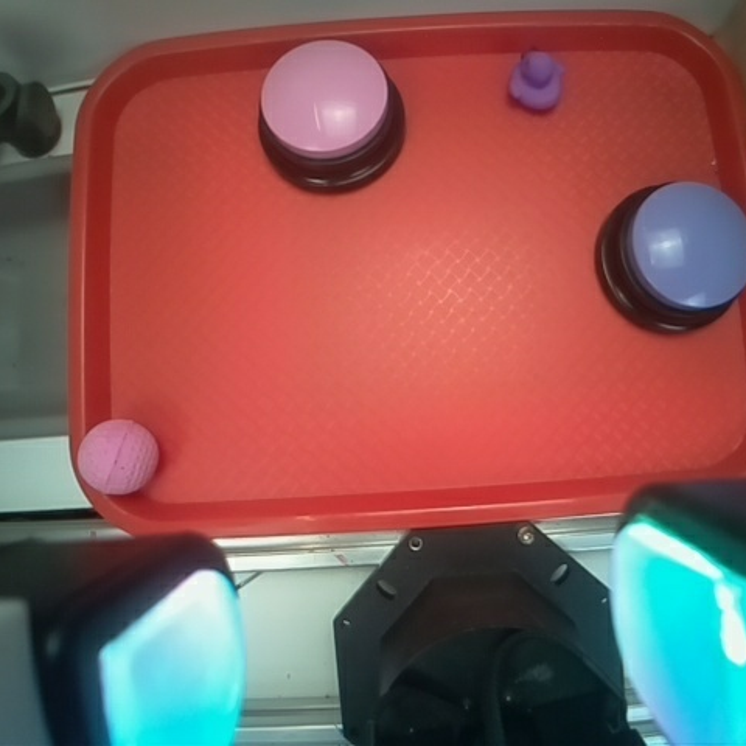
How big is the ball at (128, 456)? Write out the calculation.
Actual size: about 4.5 cm
Edges: (76, 456), (159, 456)
Size in the image = 159 - 76 = 83 px
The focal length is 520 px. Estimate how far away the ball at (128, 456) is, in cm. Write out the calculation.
Depth = focal length * actual size / size in the image = 520 * 4.5 / 83 = 28.2 cm
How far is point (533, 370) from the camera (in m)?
0.314
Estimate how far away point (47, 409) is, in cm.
32.3
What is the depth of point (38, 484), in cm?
31.8
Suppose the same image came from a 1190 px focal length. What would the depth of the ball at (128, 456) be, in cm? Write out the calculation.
Depth = focal length * actual size / size in the image = 1190 * 4.5 / 83 = 64.5 cm
